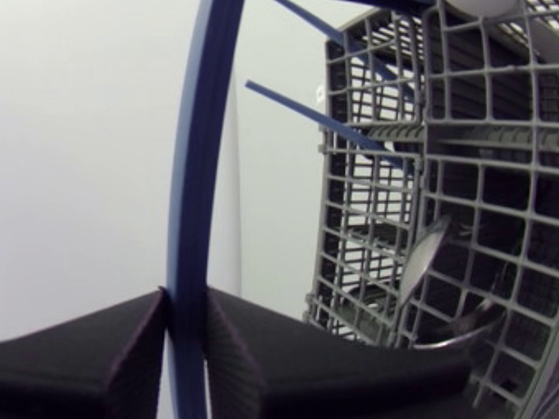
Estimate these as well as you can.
Which is farther from the spot the photo was taken from, point (298, 204) or point (319, 35)?
point (298, 204)
What's farther from the viewpoint: point (441, 28) or point (135, 165)?
point (135, 165)
Could you work out the distance between point (86, 301) and point (69, 306)? I need it in centimeters.
about 3.0 centimeters
